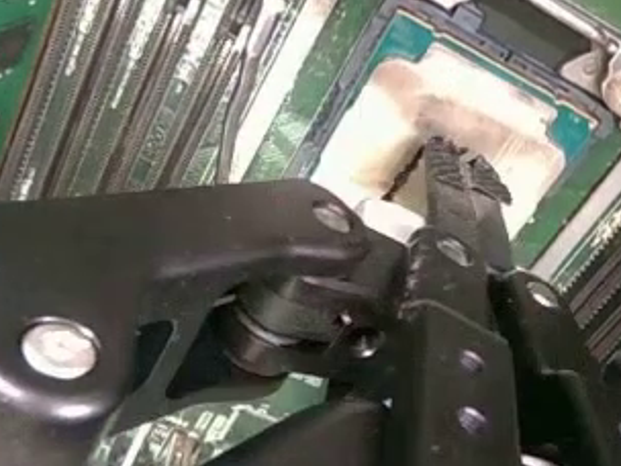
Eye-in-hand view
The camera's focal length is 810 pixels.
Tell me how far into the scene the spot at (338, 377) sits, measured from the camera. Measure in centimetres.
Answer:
10.9 cm
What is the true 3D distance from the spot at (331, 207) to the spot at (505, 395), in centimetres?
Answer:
3.9 cm
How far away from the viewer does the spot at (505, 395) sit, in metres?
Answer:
0.088 m
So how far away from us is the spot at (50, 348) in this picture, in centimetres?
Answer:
7.1 cm
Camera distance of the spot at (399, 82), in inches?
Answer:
6.0 in
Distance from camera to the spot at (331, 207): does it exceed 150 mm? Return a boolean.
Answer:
False
